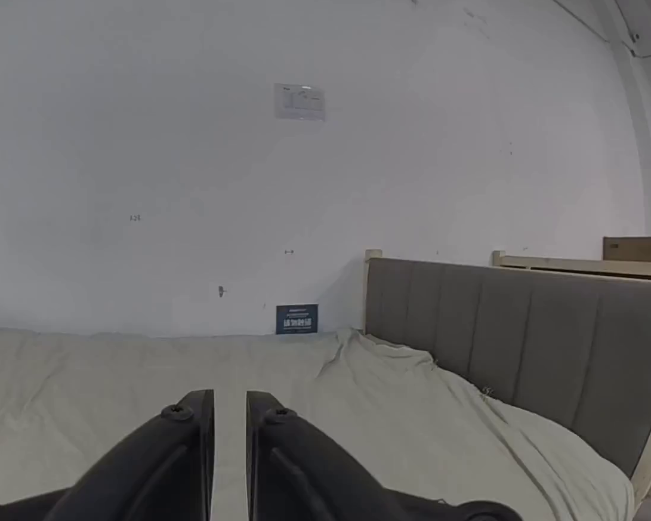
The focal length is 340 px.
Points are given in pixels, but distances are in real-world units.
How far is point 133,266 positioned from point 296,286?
2.125 feet

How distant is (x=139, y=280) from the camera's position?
3.740ft

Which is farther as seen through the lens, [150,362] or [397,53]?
[397,53]

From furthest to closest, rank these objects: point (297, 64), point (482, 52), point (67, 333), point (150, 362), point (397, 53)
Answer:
point (482, 52) > point (397, 53) > point (297, 64) > point (67, 333) > point (150, 362)

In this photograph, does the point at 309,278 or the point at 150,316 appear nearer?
the point at 150,316

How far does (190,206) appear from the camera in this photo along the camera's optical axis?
1201 millimetres

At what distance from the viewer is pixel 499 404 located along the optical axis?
2.076ft

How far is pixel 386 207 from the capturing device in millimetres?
1505

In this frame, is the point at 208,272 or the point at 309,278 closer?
the point at 208,272

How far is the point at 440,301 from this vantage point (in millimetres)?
922

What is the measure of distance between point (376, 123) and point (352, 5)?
669 mm

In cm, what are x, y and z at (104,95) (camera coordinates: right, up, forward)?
(-85.2, 68.0, 104.3)

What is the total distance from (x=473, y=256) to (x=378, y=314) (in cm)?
77.1

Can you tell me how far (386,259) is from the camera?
4.107 feet

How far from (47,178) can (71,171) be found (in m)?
0.11

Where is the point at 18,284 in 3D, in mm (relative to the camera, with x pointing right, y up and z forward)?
(-1192, -114, 949)

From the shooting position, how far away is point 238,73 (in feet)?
4.08

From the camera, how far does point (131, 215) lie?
3.671 feet

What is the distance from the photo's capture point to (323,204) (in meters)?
1.40

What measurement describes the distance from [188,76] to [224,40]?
239 mm

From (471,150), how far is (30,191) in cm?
211.2

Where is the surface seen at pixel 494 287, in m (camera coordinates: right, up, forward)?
(0.392, -0.062, 0.732)

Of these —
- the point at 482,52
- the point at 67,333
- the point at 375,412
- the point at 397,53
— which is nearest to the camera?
the point at 375,412
